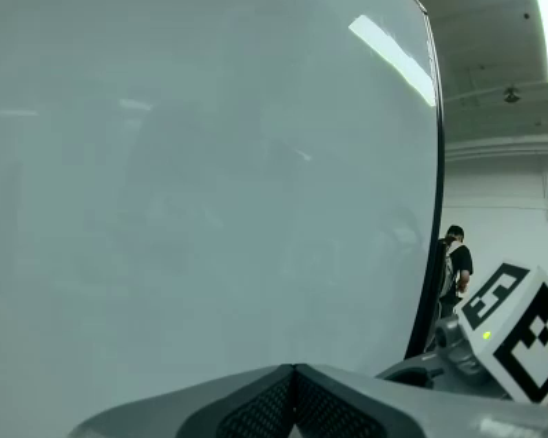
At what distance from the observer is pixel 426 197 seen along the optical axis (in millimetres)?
232

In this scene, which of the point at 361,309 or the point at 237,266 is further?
the point at 361,309

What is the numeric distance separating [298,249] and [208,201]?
0.071 m

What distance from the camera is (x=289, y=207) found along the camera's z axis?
146 millimetres

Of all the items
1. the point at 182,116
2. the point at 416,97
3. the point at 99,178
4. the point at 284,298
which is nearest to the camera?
the point at 99,178

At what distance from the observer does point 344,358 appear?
17.6 centimetres

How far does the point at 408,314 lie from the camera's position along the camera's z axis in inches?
8.74

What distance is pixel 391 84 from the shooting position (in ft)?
0.667

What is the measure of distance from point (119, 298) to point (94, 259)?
25mm

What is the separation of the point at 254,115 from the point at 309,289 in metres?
0.132

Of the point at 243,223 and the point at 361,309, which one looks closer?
the point at 243,223

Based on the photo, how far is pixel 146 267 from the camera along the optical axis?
103 mm

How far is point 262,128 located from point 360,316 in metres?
0.189

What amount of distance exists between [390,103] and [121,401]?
350 mm

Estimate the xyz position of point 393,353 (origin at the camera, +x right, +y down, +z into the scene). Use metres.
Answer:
(0.158, 0.173, 0.212)

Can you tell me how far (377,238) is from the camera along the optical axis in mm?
191

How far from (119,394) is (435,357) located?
0.804 ft

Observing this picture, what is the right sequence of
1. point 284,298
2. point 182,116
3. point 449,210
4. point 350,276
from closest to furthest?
1. point 182,116
2. point 284,298
3. point 350,276
4. point 449,210

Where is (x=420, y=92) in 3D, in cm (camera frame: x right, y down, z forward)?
(19.5, -18.2, 23.4)

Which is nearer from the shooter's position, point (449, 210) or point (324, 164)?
point (324, 164)

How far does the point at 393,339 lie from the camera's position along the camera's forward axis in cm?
21.1

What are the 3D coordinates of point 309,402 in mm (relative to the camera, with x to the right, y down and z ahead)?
(15, 84, 71)

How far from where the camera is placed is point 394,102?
20.4cm
